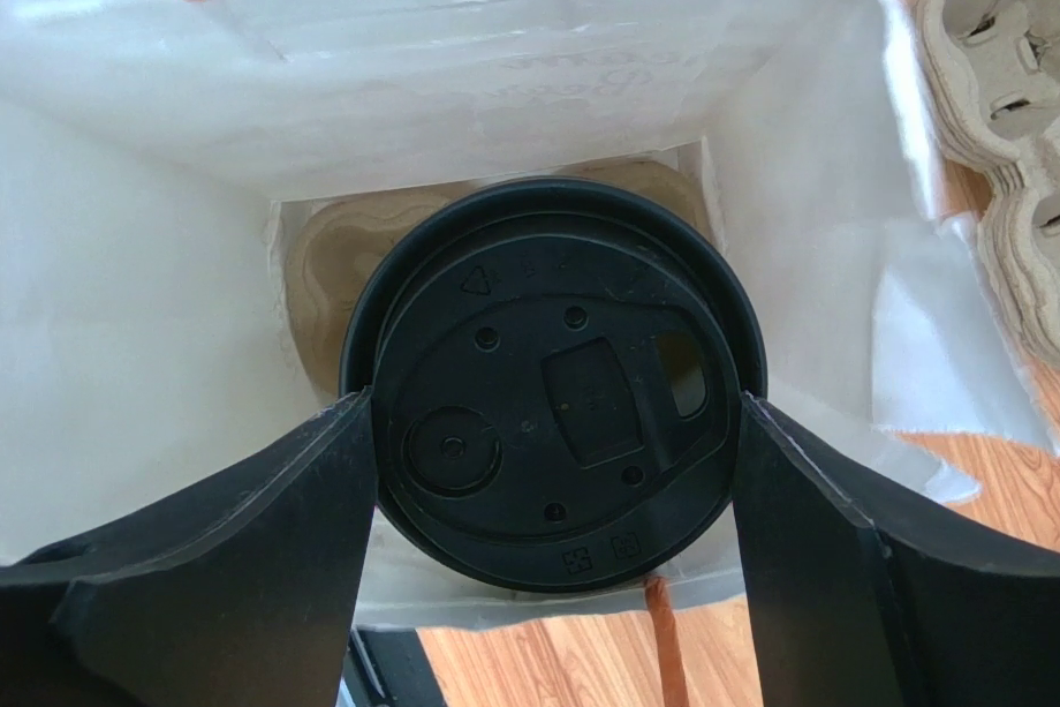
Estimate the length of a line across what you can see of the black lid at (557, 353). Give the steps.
Real size ~ 8.1 cm
Endpoints: (483, 581), (612, 189)
Size in pixels = sqrt((612 - 483)**2 + (581 - 189)**2) = 413 px
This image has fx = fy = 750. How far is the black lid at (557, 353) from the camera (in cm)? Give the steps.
Depth = focal length * real size / size in pixels = 750 * 8.1 / 413 = 14.7 cm
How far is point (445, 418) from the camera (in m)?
0.143
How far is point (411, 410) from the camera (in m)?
0.142
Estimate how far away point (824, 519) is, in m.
0.091
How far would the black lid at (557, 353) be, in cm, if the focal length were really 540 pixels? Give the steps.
Depth = focal length * real size / size in pixels = 540 * 8.1 / 413 = 10.6 cm
